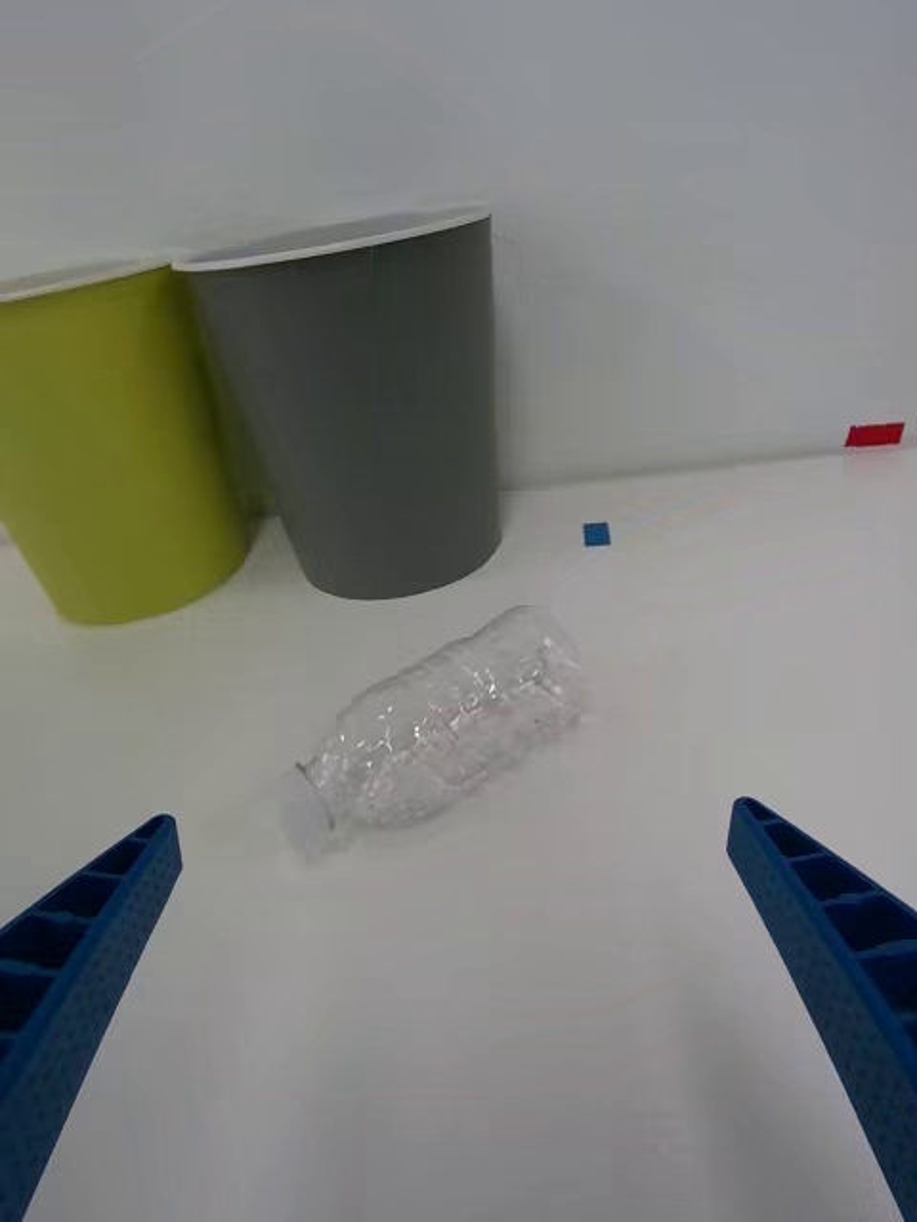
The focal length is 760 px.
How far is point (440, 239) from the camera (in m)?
0.408
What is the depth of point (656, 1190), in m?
0.217
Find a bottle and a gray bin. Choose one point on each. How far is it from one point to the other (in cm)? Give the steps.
Bottle: at (415, 745), depth ≈ 34.7 cm
Gray bin: at (367, 388), depth ≈ 44.0 cm
Offset across the image ≈ 19.6 cm
Depth offset = 44.0 − 34.7 = 9.3 cm
Straight-line distance = √(offset across the image² + depth offset²) = √(19.6² + 9.3²) = 21.7 cm
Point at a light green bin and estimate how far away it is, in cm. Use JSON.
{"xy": [113, 472], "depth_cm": 49.9}
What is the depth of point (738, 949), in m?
0.275
